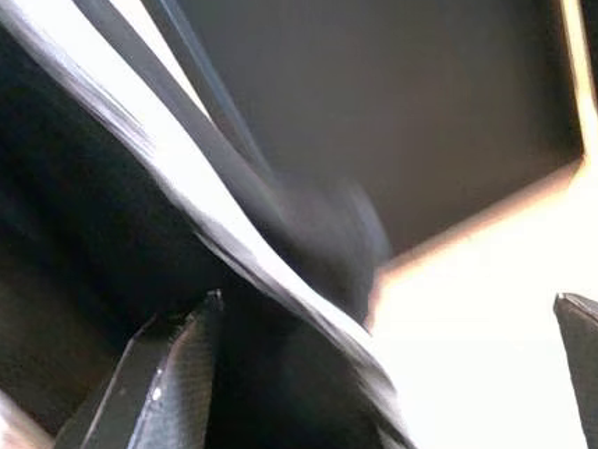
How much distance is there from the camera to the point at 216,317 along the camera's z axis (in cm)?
10.0

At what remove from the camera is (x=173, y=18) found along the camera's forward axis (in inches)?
35.47

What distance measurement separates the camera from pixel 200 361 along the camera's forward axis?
0.09 metres

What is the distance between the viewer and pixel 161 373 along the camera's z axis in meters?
0.08

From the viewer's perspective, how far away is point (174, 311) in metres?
0.10

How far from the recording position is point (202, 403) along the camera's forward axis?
8.9 cm
